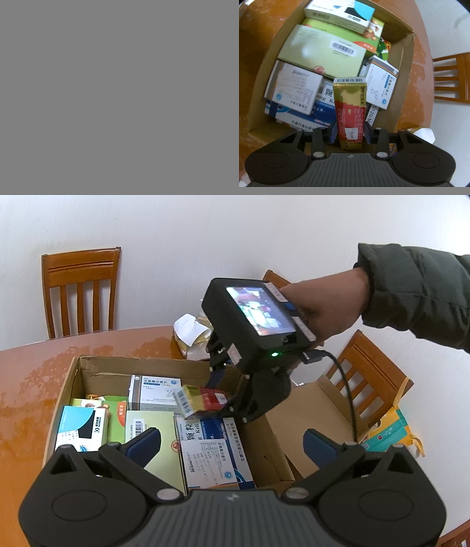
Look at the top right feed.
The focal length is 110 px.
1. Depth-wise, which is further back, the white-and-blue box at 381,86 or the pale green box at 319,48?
The white-and-blue box.
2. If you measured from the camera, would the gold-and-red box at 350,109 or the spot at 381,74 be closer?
The gold-and-red box at 350,109.
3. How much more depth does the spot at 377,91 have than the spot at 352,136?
0.041 metres.
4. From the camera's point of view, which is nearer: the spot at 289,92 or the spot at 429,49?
The spot at 289,92.
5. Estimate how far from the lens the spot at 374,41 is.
0.168 metres.
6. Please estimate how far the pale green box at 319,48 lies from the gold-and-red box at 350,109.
0.100 metres.
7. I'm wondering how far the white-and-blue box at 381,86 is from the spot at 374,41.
0.082 metres.
